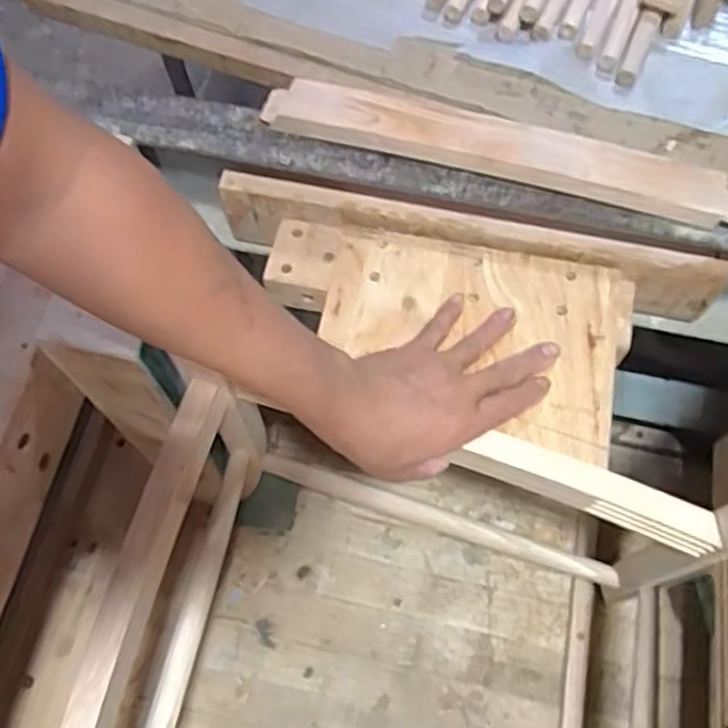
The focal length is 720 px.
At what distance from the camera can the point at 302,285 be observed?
631 millimetres

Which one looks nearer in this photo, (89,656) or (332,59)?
(89,656)

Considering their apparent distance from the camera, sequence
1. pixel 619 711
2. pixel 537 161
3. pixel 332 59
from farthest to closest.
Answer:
pixel 619 711 > pixel 332 59 > pixel 537 161

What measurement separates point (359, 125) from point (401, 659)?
609 mm

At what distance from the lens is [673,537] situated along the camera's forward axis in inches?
20.56

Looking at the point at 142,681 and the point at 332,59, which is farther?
the point at 142,681

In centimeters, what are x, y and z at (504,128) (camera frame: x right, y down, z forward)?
(11.5, -19.2, 58.9)

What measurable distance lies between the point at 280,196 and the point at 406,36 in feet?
0.84

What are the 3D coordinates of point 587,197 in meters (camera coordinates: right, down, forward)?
(0.182, -0.135, 0.582)

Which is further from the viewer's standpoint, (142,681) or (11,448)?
(142,681)

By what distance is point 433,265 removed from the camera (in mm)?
608

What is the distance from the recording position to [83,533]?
0.86m

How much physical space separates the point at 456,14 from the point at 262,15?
0.659 feet

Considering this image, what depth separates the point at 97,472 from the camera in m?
0.90

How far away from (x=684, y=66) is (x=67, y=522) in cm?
84.9

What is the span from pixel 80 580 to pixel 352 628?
322 millimetres

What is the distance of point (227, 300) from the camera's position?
409mm

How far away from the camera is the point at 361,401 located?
0.48m

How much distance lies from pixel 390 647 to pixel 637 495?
1.486 ft

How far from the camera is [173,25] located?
761 mm

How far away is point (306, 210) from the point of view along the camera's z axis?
64.2 cm

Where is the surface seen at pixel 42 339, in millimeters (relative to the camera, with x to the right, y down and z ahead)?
(-229, -17, 518)

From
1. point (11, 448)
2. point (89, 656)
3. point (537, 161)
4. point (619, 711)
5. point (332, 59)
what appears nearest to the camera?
point (89, 656)
